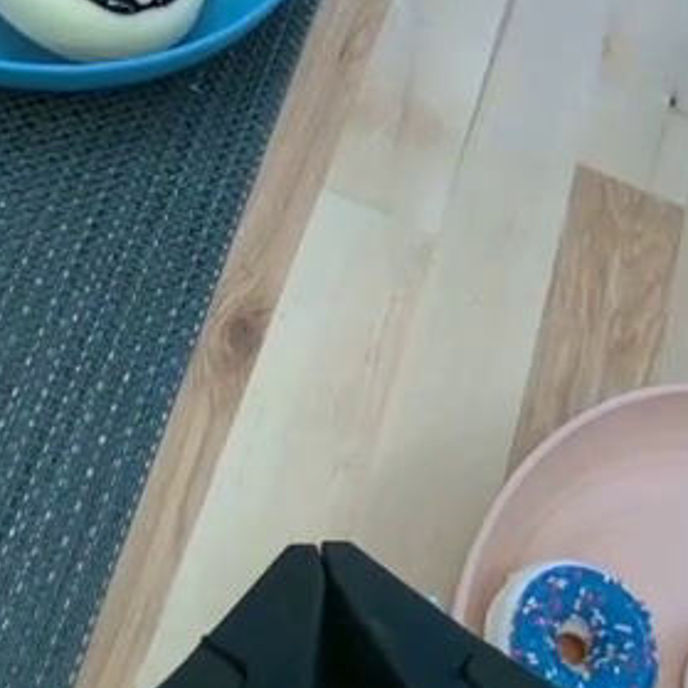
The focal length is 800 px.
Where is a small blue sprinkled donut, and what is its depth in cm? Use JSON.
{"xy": [561, 600], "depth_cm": 22.3}
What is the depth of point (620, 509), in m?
0.251
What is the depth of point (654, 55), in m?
0.325
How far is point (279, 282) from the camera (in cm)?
26.1
